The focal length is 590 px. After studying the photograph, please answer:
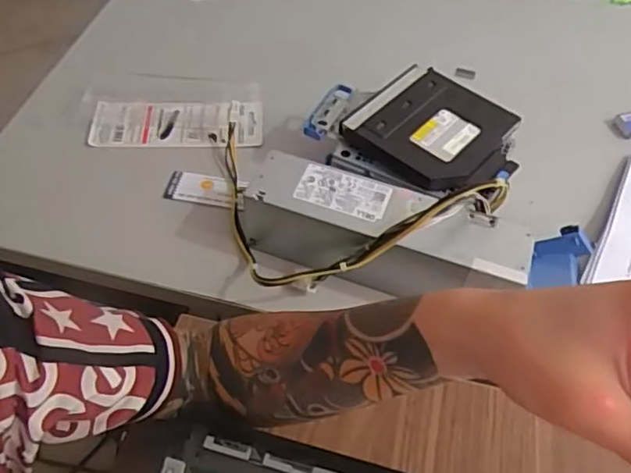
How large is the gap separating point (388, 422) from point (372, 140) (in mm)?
264

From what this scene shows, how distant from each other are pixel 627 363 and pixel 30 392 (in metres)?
0.295

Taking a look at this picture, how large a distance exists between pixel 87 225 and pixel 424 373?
1.288 feet

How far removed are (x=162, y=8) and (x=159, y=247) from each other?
0.472 metres

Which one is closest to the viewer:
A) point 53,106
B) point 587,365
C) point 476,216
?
point 587,365

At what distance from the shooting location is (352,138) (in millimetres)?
581

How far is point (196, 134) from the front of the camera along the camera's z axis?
0.661m

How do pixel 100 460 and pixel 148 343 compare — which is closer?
pixel 148 343

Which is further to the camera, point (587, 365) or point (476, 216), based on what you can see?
point (476, 216)

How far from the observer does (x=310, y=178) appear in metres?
0.518

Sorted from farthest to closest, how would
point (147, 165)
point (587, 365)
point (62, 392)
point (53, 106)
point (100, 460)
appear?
point (100, 460)
point (53, 106)
point (147, 165)
point (62, 392)
point (587, 365)

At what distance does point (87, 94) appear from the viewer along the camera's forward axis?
707mm

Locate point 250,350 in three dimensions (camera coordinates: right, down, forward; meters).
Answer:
(-0.042, 0.073, 0.375)

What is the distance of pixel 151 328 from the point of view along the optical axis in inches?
15.34

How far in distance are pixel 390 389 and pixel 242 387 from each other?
0.332 ft

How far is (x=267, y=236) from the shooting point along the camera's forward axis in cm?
55.3

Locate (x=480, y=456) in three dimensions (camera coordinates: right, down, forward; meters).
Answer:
(0.130, 0.173, 0.462)

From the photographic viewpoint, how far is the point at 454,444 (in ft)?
1.529

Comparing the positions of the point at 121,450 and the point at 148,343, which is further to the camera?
the point at 121,450

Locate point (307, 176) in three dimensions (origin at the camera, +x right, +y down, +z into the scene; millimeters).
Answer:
(-7, -54, 520)

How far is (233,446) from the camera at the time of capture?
368 mm

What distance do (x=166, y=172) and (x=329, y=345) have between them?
0.353 metres

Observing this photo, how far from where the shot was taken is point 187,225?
584 millimetres
